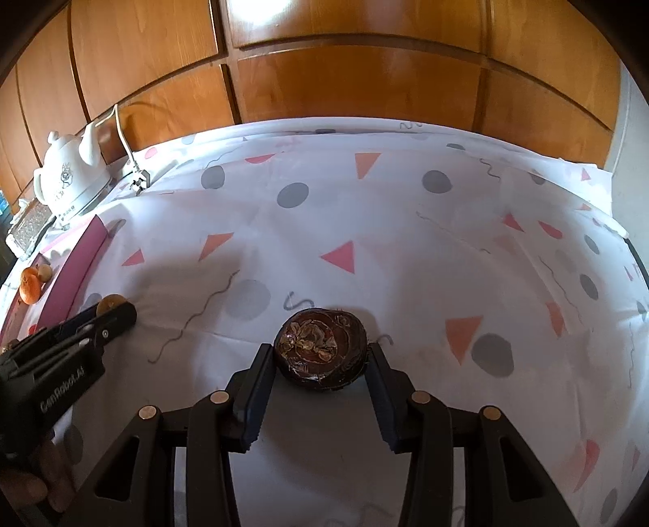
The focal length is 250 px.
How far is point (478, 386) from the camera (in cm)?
10.4
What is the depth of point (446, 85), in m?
0.24
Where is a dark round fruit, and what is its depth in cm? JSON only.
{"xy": [321, 350], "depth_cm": 10.6}
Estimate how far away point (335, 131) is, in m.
0.31
